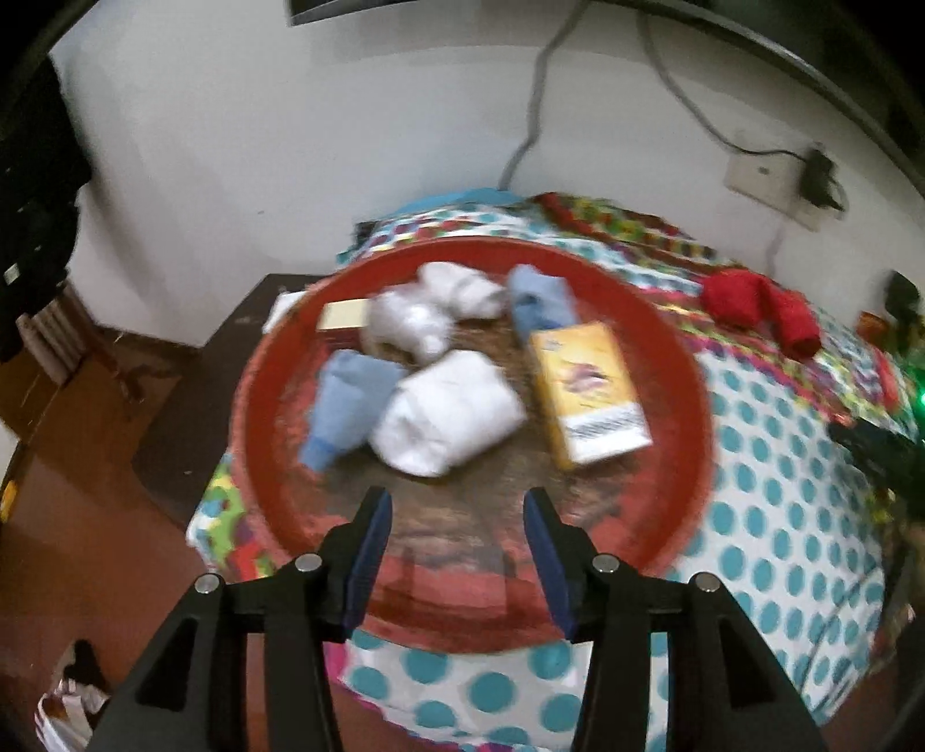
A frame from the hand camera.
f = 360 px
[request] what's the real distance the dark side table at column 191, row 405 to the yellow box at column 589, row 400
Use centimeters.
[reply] 55.0 cm
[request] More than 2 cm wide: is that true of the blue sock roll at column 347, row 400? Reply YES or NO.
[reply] YES
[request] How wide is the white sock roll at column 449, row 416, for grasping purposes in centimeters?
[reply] 5.8 cm
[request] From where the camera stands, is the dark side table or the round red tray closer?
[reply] The round red tray
